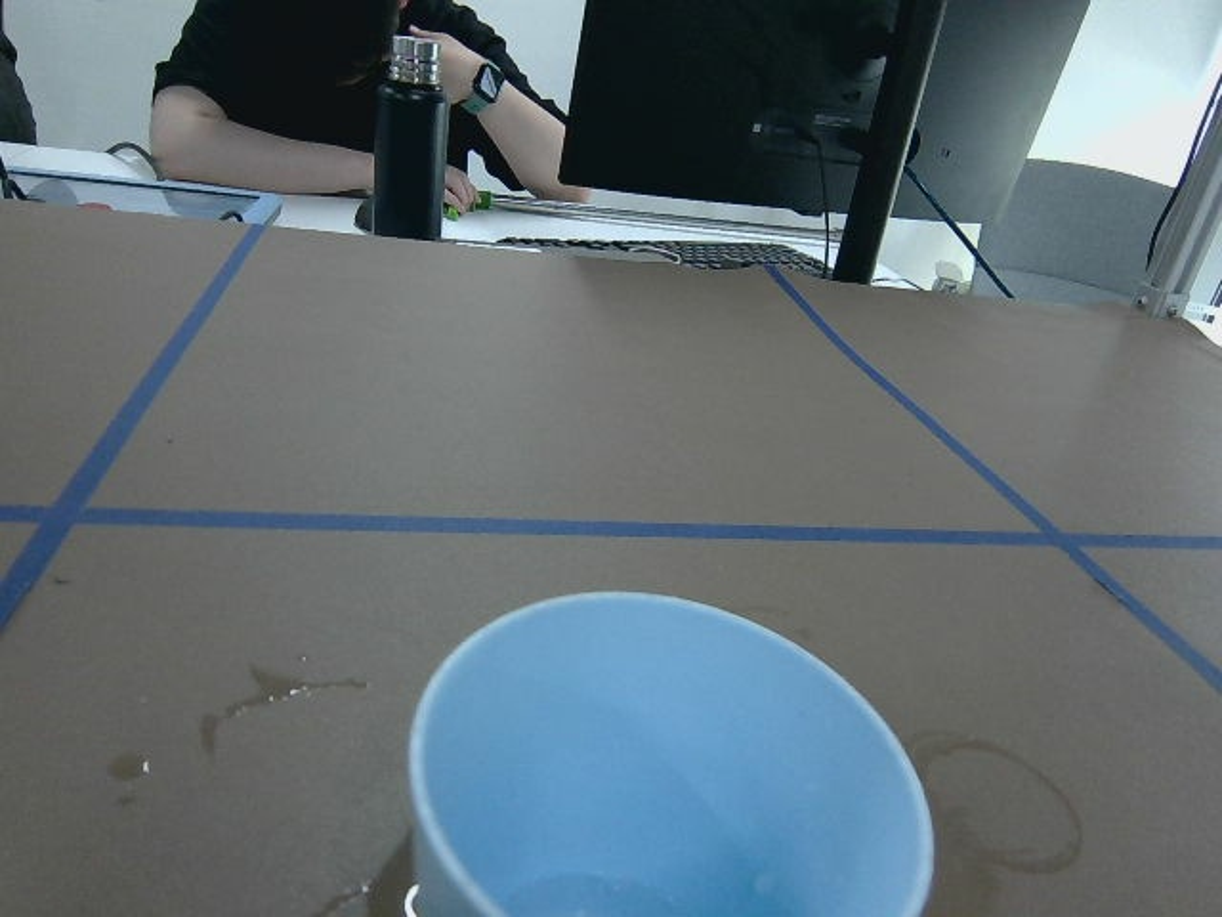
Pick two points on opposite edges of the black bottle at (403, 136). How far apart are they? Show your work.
Actual size ~ 7.0 cm
Opposite edges: (374, 135), (447, 139)
Size in pixels = sqrt((447 - 374)**2 + (139 - 135)**2) = 73 px
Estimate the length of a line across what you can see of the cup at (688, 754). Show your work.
Actual size ~ 8.3 cm
Opposite edges: (409, 754), (905, 754)
Size in pixels = 905 - 409 = 496 px
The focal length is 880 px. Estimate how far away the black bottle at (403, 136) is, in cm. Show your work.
Distance from the camera = focal length * actual size / size in pixels = 880 * 7.0 / 73 = 84.4 cm
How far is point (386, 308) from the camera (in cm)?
53.3
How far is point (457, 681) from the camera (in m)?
0.152
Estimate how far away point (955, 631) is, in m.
0.321
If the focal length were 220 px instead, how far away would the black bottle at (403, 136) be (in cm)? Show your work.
Distance from the camera = focal length * actual size / size in pixels = 220 * 7.0 / 73 = 21.1 cm
